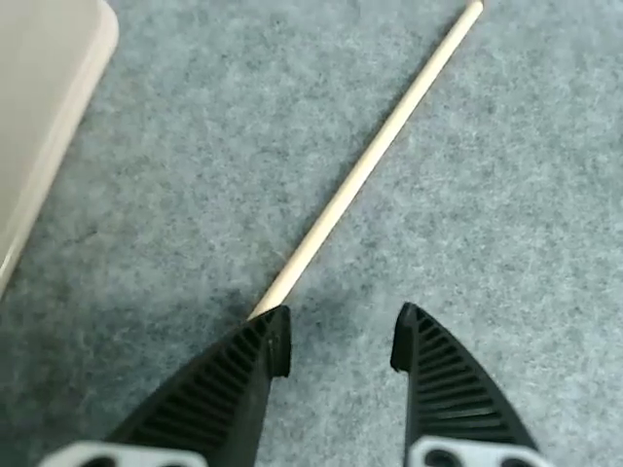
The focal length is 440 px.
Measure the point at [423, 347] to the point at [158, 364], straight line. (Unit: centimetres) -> ~7.8 cm
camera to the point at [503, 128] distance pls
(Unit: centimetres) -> ~16.3 cm
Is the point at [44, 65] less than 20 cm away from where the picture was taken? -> yes
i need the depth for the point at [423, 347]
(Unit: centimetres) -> ~10.3 cm
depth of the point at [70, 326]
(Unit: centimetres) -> ~12.9 cm
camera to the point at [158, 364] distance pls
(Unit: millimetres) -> ~130 mm
